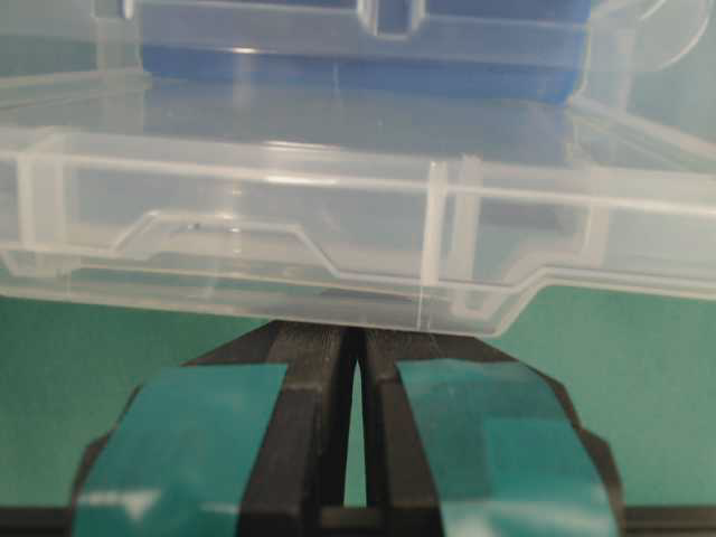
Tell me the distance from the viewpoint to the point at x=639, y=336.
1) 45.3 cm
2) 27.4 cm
2
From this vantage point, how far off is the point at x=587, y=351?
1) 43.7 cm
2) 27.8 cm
2
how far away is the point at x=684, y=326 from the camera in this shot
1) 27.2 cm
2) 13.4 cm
1
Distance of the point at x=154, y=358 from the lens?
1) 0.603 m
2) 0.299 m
2
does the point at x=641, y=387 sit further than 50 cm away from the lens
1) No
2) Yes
1
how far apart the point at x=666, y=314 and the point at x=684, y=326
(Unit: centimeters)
0.8 cm
